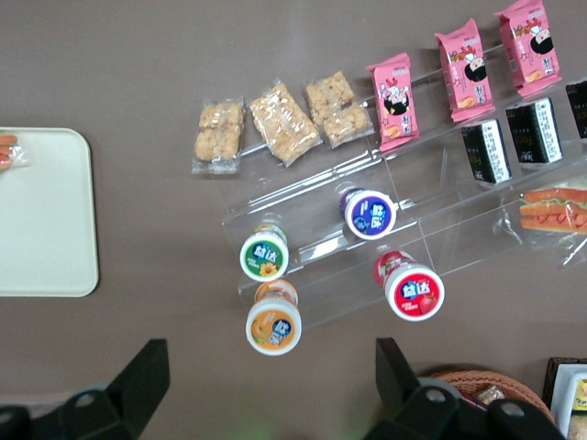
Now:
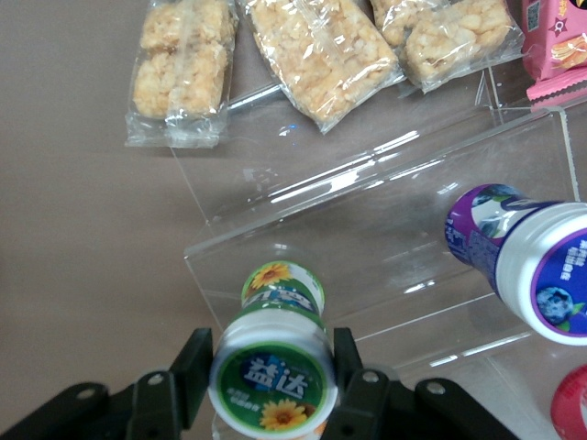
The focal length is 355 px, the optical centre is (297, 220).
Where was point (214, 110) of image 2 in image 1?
[235, 156]
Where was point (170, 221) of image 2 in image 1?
[206, 214]
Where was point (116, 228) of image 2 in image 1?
[176, 218]
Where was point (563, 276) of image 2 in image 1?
[361, 213]
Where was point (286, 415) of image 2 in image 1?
[269, 269]
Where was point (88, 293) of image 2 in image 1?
[157, 256]
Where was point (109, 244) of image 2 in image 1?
[171, 227]
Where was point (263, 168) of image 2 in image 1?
[257, 184]
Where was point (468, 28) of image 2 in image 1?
[349, 121]
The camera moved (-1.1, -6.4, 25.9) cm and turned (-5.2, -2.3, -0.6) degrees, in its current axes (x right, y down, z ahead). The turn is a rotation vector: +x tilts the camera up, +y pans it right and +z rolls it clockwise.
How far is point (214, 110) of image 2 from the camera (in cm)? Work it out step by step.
Same point in image 1: (235, 156)
Lens distortion: small
Corrected for the turn = (235, 156) rotated by (5.2, 2.3, 0.6) degrees = (249, 122)
Disparity in x = 249 − 214 = 35 px
Pixels from centre = 249 − 297 = -48 px
Depth = (focal length × move right − pixels from centre × move ahead) / disparity = (355 × (-1.1) − (-48) × 25.9) / 35 = (-390.5 − (-1243.2)) / 35 = 852.7 / 35 = 24.4 cm
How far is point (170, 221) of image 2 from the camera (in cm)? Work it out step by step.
Same point in image 1: (206, 214)
Lens distortion: small
Corrected for the turn = (206, 214) rotated by (5.2, 2.3, 0.6) degrees = (221, 181)
Disparity in x = 221 − 170 = 51 px
Pixels from centre = 221 − 297 = -76 px
Depth = (focal length × move right − pixels from centre × move ahead) / disparity = (355 × (-1.1) − (-76) × 25.9) / 51 = (-390.5 − (-1968.4)) / 51 = 1577.9 / 51 = 30.9 cm
